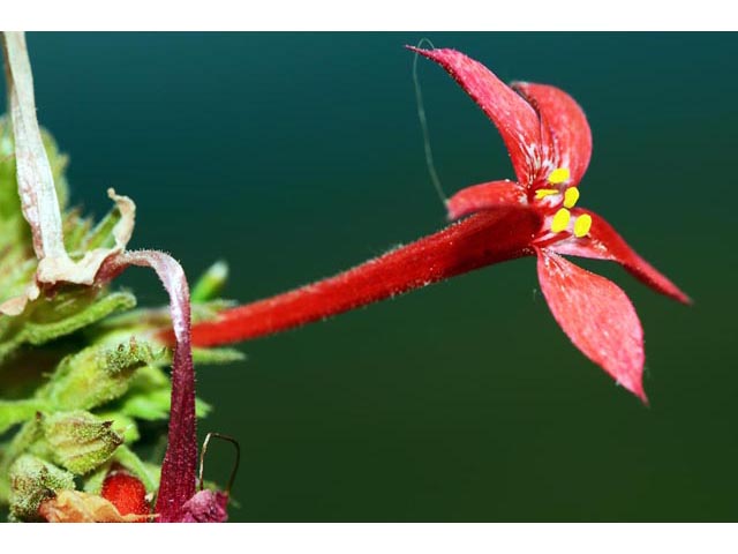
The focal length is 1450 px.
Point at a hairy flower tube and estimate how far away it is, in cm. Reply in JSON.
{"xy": [497, 236], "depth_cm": 8.2}
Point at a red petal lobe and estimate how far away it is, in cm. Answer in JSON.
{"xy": [595, 319], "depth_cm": 7.6}
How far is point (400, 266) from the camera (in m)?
0.084
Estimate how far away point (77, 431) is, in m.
0.076
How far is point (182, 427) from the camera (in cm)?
7.1
